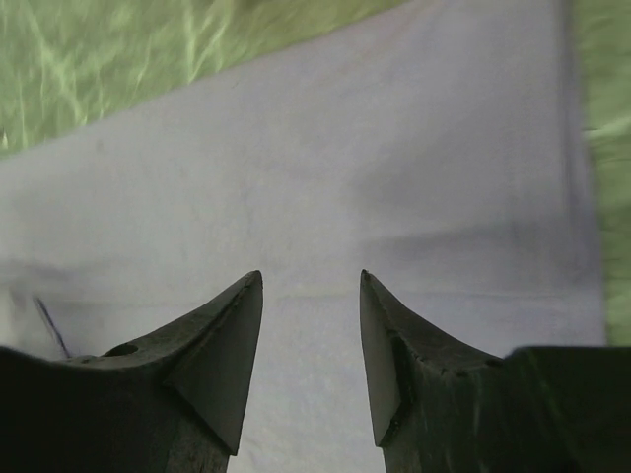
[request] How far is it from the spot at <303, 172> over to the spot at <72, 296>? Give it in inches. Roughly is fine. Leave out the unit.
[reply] 9
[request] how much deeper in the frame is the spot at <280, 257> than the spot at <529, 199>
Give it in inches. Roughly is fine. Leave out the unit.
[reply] 2
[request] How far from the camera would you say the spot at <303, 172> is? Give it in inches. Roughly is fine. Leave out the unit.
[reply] 8
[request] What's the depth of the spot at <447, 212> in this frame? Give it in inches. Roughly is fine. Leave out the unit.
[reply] 7
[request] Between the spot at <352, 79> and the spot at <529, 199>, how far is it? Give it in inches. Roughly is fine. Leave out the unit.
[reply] 4
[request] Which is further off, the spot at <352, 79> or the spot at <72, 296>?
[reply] spot at <72, 296>
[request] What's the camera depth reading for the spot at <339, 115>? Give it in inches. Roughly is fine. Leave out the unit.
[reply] 8
